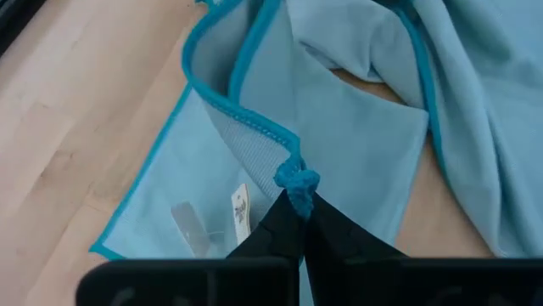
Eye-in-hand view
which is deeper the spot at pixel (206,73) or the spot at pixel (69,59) the spot at pixel (69,59)
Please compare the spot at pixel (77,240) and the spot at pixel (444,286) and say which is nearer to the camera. the spot at pixel (444,286)
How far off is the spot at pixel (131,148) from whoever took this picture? 8.7 in
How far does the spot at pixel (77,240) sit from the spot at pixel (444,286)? 9.5 in
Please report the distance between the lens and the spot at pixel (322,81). 8.8 in
